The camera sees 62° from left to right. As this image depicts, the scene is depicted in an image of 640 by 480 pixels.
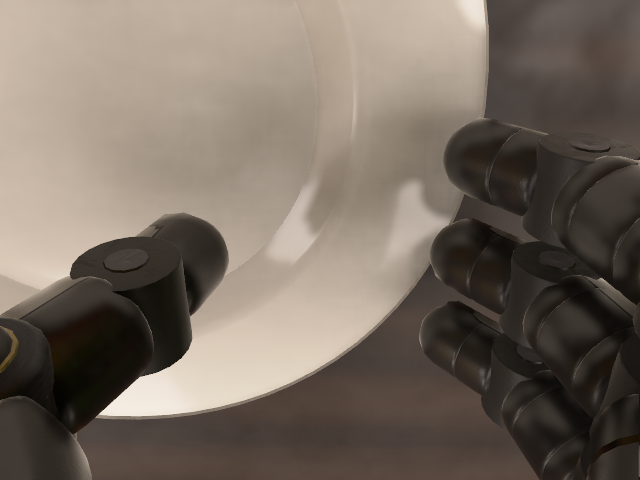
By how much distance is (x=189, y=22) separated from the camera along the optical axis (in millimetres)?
162

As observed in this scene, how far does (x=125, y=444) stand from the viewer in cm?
26.1

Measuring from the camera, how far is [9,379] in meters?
0.091

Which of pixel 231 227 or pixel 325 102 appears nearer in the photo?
pixel 325 102

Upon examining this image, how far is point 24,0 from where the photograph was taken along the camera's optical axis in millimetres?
159

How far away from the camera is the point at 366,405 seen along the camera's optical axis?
249 mm

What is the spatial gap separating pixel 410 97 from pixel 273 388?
0.419 ft

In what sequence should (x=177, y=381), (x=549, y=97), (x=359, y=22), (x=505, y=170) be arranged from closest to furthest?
(x=505, y=170) → (x=359, y=22) → (x=549, y=97) → (x=177, y=381)

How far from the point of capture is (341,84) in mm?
166

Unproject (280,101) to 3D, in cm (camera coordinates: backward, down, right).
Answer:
(-17.4, -4.5, -1.3)

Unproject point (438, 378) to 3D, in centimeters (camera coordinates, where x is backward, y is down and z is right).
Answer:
(-24.0, 6.3, 5.4)

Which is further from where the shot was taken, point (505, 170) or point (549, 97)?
point (549, 97)

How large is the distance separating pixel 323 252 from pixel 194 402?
8.9 centimetres

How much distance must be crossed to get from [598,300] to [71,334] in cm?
11.2

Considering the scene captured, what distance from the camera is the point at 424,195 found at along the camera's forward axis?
17.8 centimetres

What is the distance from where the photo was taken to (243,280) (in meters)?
0.204

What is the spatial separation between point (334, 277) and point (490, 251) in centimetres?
6.7

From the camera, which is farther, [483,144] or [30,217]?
[30,217]

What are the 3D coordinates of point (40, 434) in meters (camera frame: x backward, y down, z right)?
(-0.085, 0.031, -0.044)

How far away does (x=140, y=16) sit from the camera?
0.530 feet

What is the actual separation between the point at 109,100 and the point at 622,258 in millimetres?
154

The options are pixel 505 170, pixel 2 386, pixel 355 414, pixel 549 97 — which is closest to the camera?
pixel 2 386

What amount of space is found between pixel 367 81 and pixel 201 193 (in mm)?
71
